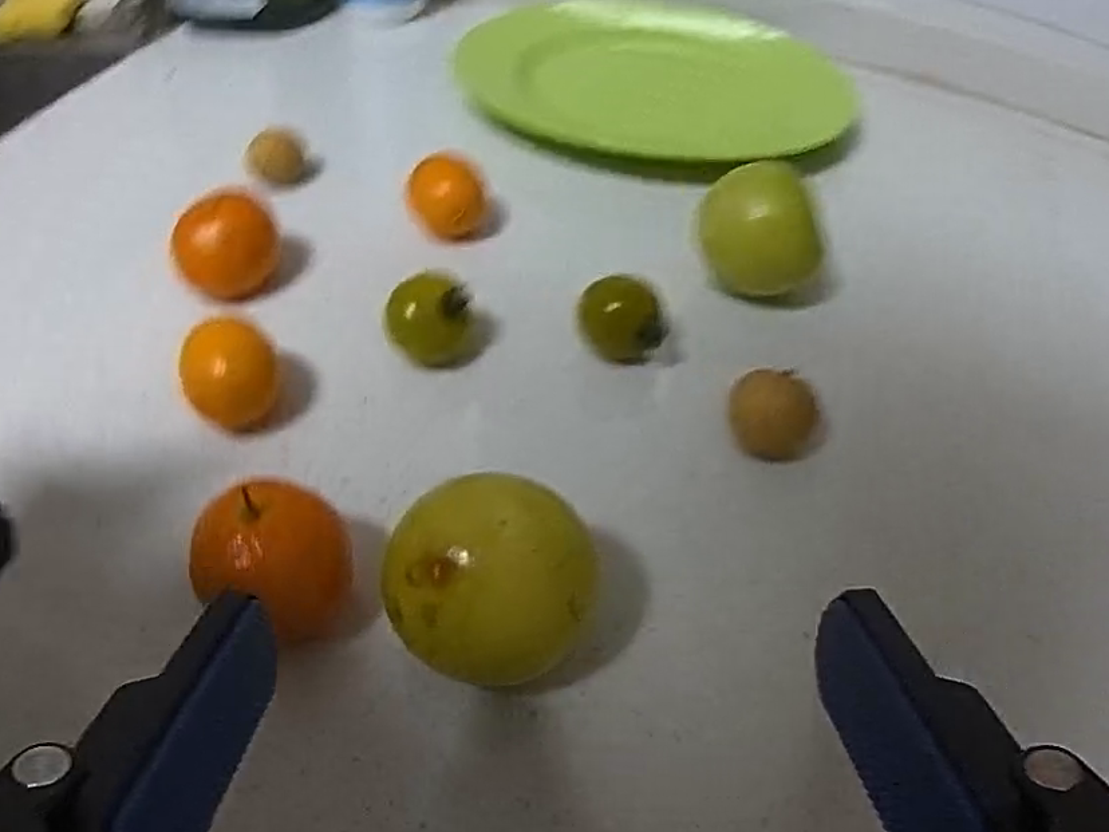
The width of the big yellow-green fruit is 4.5 centimetres.
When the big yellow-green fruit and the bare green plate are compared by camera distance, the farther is the bare green plate.
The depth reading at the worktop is 24.3 centimetres.
